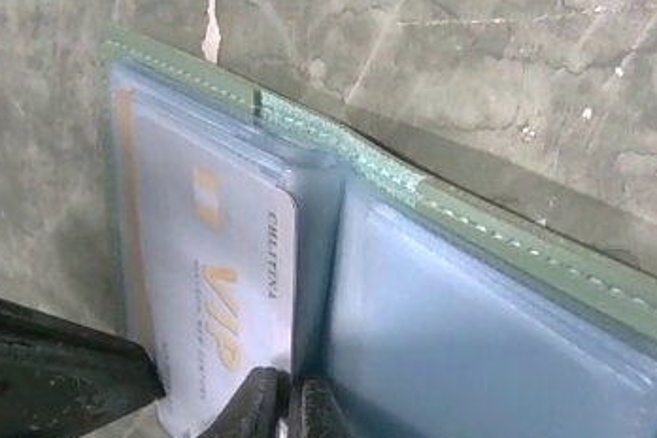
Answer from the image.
### Should the card holder @ 491,352 be slid right or left to be centred horizontally, assuming the camera doesn't move?
left

### Is the silvery credit card @ 212,225 located right or left of the gripper in the camera view?
left

### The silvery credit card @ 212,225 doesn't move. Which direction in the frame, up or down, does the card holder @ 491,352 have to travel to reach it?
up

